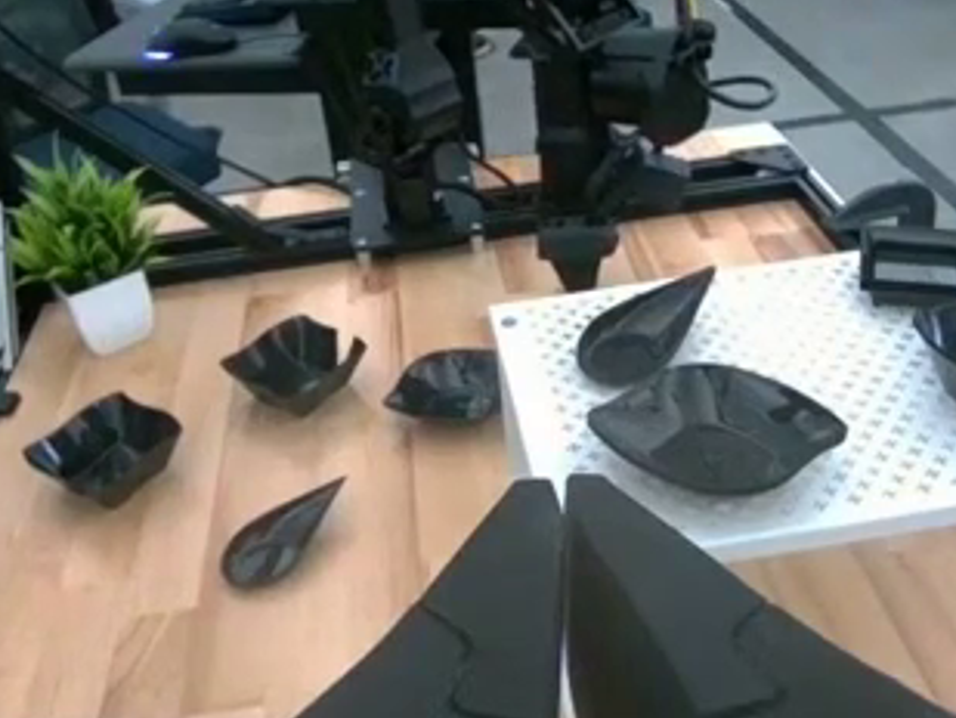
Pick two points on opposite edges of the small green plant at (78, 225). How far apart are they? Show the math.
Actual size ≈ 10.5 cm
Edges: (15, 222), (154, 230)
Apparent size = √((154 − 15)² + (230 − 222)²) = 139 px
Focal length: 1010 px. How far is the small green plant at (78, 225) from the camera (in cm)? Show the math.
Depth = focal length × actual size ÷ apparent size = 1010 × 10.5 ÷ 139 = 76.3 cm
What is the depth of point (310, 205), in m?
1.04
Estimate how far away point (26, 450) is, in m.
0.69
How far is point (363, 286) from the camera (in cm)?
89.9
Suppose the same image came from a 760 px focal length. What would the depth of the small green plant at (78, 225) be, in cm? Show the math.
Depth = focal length × actual size ÷ apparent size = 760 × 10.5 ÷ 139 = 57.4 cm
